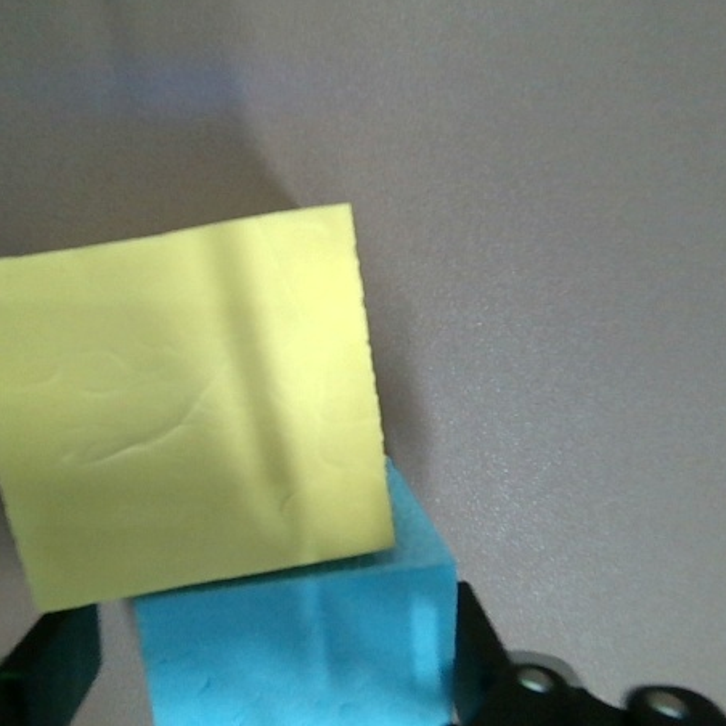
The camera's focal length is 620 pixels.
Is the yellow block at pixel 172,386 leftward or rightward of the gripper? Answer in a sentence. To grasp the yellow block at pixel 172,386, the jaws have to slide left.
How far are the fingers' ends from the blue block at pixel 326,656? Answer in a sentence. From the end effector fingertips to the blue block at pixel 326,656 it is 2.0 in.
